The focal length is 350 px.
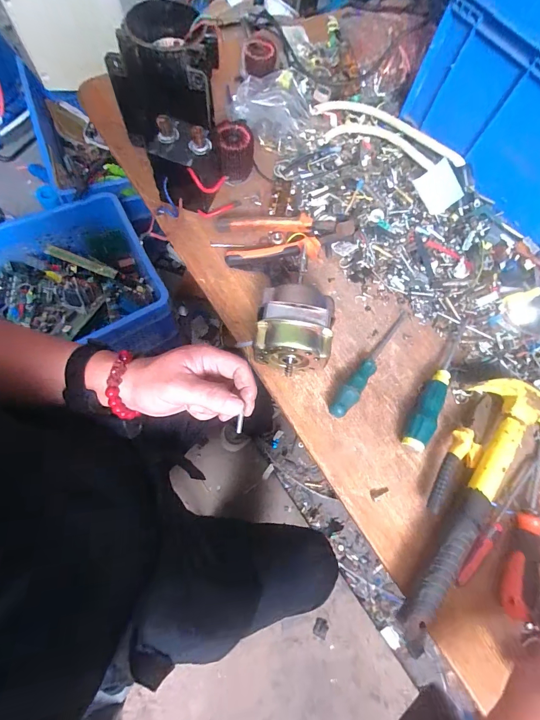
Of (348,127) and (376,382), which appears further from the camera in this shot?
(348,127)

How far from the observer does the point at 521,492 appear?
408mm

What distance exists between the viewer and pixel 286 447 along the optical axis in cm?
110.0

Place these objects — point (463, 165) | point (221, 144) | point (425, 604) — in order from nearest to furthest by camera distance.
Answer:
point (425, 604) → point (221, 144) → point (463, 165)

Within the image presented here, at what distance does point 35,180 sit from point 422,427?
152.0cm

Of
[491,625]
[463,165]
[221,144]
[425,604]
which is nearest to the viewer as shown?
[425,604]

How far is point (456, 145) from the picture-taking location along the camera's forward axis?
0.53m

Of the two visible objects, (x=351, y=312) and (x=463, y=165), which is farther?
(x=463, y=165)

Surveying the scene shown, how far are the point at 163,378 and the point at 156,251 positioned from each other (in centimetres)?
104.0

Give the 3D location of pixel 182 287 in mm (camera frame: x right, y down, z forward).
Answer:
(-301, -253, 1200)

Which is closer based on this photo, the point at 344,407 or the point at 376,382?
the point at 344,407

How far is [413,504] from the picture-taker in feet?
1.31

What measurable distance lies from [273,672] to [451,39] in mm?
1319

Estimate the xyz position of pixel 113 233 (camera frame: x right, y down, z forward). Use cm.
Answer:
(-44.3, -36.0, 98.6)

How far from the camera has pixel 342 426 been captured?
424 millimetres

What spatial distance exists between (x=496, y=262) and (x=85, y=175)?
1.12 m

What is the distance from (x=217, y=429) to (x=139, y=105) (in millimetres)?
789

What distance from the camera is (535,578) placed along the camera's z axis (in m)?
0.38

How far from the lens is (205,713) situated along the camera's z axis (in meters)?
0.86

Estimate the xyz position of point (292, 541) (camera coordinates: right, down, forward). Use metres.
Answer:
(0.037, 0.294, 0.569)

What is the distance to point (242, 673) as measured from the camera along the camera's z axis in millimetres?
882

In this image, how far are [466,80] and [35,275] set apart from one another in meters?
1.00

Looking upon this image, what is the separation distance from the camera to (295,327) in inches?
14.49
